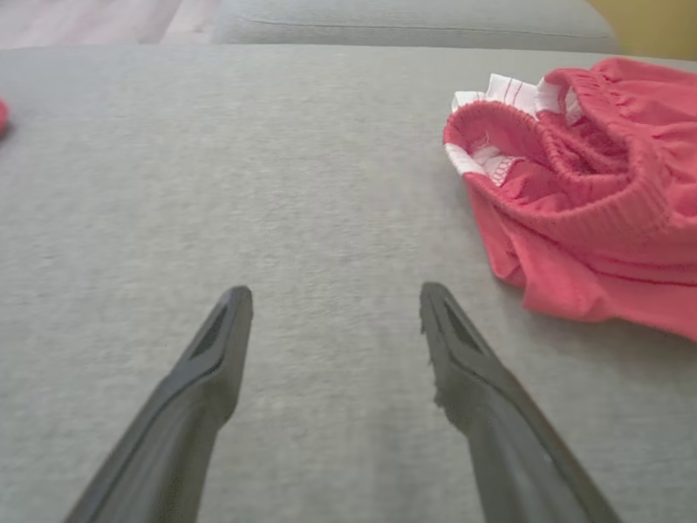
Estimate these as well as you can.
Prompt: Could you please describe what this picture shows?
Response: A gripper with two dark fingers is held over a grey fabric-like surface, with a crumpled red and white piece of clothing on the right and a bit of something red at the left edge.

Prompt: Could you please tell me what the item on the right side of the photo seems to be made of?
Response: Soft, stretchy fabric

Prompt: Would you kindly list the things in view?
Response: Red and white clothing, grey surface, two gripper fingers, part of a red object, grey cushion-like shape

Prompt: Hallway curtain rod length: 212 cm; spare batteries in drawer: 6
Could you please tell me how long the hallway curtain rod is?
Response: 212 cm

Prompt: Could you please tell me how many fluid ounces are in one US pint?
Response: There are 16 US fluid ounces in one US pint.

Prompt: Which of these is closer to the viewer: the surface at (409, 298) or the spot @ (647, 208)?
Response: the spot @ (647, 208)

